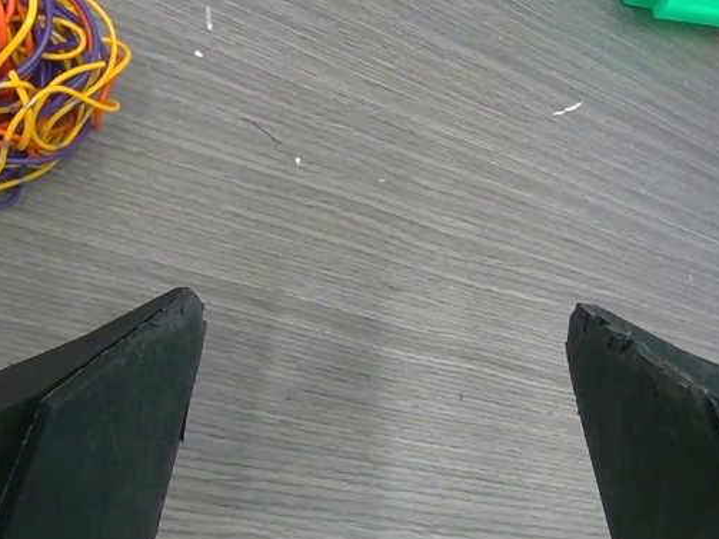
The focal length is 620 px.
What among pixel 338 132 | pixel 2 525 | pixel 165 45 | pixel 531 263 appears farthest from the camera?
pixel 531 263

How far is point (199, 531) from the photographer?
0.197 meters

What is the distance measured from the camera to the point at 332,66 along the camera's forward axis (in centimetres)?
26.3

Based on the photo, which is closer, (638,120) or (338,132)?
(338,132)

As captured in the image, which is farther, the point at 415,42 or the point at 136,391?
the point at 415,42

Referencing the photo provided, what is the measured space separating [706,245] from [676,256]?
29 millimetres

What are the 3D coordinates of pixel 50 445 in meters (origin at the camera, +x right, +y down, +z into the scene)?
(-0.042, 0.024, 0.088)

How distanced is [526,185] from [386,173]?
0.248 ft

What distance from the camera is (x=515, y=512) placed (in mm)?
243

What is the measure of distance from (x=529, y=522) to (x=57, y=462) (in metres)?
0.204

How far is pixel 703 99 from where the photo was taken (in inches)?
14.72

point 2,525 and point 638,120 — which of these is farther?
point 638,120

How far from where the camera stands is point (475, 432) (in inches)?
9.67

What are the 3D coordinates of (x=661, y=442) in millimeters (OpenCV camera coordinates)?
(48, 28, 97)

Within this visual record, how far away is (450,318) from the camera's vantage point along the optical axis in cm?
25.5

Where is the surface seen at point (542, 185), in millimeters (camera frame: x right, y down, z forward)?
(90, -41, 296)

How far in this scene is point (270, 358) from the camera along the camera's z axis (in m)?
0.220

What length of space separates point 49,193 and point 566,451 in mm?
222

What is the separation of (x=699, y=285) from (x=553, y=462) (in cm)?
14.3

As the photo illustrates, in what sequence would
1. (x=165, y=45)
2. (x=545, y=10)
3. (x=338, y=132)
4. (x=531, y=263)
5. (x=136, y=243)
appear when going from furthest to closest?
1. (x=545, y=10)
2. (x=531, y=263)
3. (x=338, y=132)
4. (x=165, y=45)
5. (x=136, y=243)

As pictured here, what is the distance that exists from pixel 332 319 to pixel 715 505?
0.535ft

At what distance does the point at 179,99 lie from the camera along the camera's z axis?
0.756ft

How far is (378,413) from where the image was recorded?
0.231 metres
